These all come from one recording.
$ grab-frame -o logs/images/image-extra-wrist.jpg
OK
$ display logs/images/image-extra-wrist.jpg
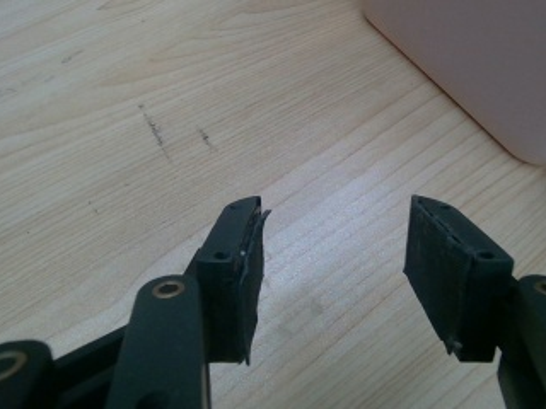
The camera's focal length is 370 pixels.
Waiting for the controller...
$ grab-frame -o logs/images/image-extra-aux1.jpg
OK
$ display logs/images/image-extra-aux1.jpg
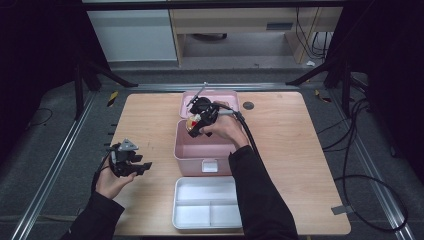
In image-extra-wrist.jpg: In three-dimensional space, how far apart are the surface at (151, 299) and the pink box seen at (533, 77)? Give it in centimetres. 16.6
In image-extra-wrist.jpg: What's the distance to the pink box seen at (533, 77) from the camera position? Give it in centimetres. 14.6
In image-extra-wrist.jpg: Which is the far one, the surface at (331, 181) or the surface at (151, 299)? surface at (331, 181)
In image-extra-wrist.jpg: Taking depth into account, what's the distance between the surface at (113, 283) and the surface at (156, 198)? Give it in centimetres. 4.3
